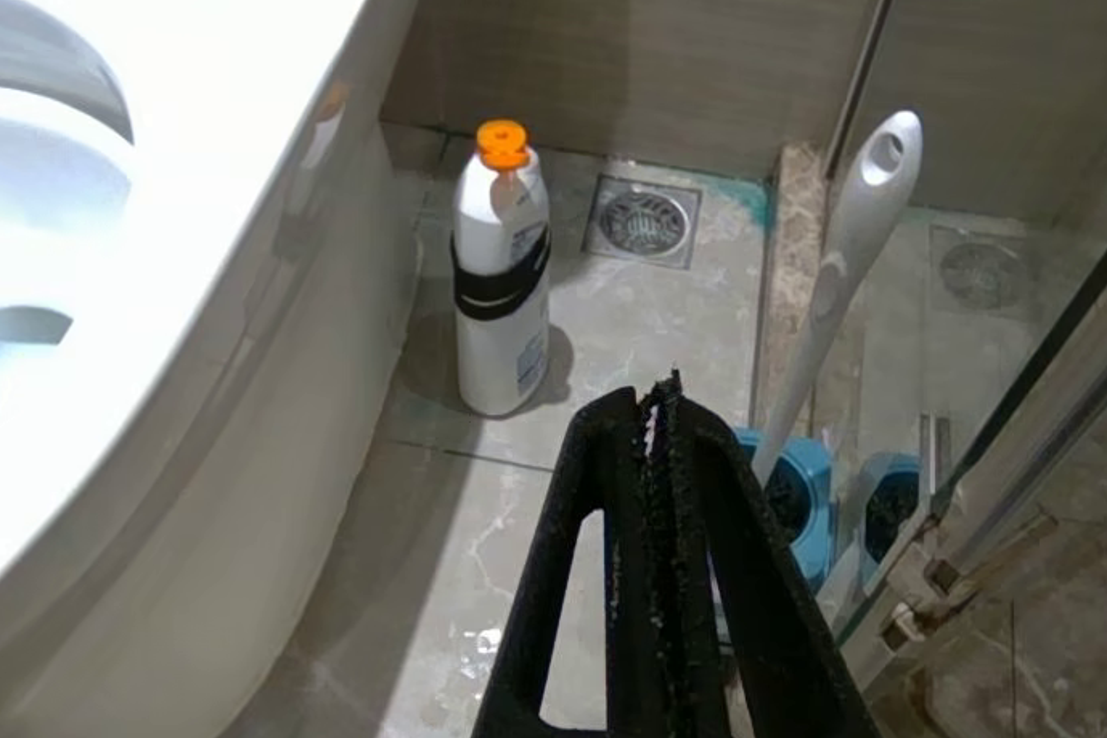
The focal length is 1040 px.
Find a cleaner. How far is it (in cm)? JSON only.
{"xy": [498, 211], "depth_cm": 65.4}
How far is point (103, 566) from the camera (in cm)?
41.7
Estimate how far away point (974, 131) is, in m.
0.874
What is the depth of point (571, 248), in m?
0.943
